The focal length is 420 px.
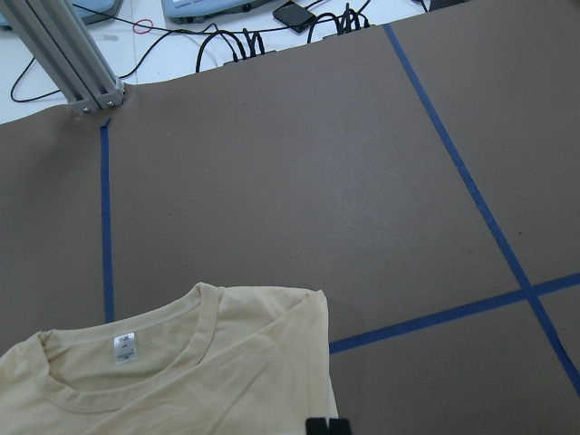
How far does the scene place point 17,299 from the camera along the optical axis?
0.440 meters

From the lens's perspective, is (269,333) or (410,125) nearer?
(269,333)

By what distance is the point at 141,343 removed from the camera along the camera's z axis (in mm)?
401

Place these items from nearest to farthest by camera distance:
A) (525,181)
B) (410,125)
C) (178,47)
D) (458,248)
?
(458,248) → (525,181) → (410,125) → (178,47)

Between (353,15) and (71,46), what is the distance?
0.409m

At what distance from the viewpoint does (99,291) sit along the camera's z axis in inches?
17.13

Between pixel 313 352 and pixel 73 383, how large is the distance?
0.227 metres

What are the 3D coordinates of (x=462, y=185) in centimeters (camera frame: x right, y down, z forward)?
(18.3, -3.3, 44.8)

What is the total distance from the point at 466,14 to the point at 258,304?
484 mm

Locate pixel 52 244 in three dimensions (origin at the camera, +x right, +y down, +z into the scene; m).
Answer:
(-0.268, 0.031, 0.469)

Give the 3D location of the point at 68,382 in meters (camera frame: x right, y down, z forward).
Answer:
(-0.208, 0.156, 0.391)

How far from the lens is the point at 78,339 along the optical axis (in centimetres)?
40.9

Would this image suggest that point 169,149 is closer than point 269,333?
No

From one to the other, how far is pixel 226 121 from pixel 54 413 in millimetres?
360

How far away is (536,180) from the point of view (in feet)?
1.448

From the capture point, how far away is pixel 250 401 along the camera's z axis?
366mm

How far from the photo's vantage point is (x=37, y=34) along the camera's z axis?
0.451m

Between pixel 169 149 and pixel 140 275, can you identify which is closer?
pixel 140 275

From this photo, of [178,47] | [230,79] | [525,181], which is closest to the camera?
[525,181]

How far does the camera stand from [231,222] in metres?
0.458

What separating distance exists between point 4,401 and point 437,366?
15.59 inches

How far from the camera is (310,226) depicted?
17.53 inches

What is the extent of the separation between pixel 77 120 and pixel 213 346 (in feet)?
1.208
